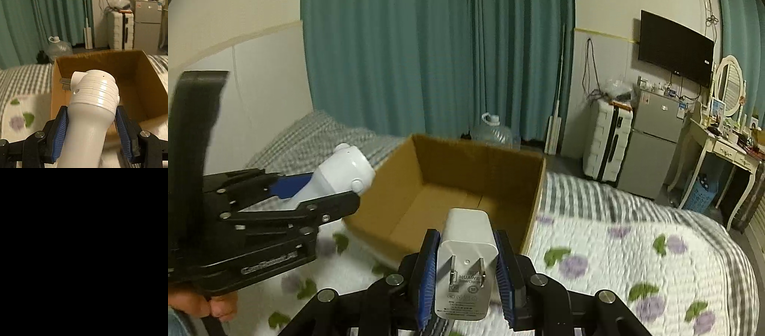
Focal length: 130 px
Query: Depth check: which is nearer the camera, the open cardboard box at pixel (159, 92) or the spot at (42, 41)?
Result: open cardboard box at pixel (159, 92)
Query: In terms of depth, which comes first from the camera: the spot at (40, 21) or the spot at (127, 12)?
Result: spot at (127, 12)
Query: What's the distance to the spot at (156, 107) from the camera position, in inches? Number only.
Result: 10.4
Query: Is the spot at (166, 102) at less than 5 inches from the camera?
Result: no
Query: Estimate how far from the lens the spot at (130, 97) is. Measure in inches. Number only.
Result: 13.9
